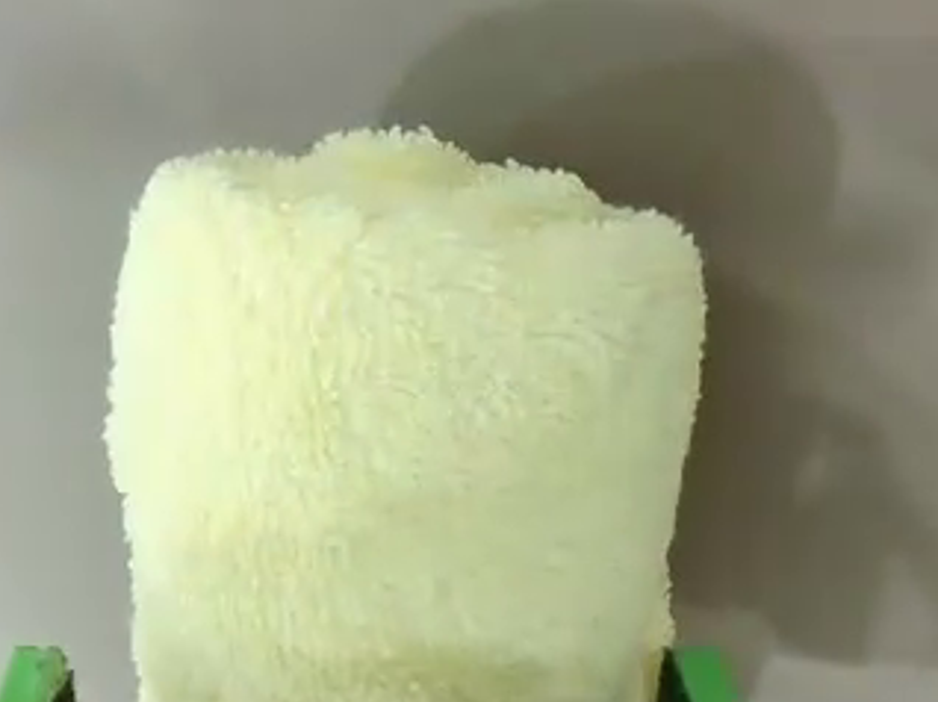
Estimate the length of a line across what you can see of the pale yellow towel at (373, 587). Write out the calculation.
True span: about 6.7 cm
Endpoints: (133, 600), (669, 572)
Span in pixels = sqrt((669 - 133)^2 + (600 - 572)^2) = 537 px
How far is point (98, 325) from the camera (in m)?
0.238
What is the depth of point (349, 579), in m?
0.119
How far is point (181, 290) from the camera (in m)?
0.120
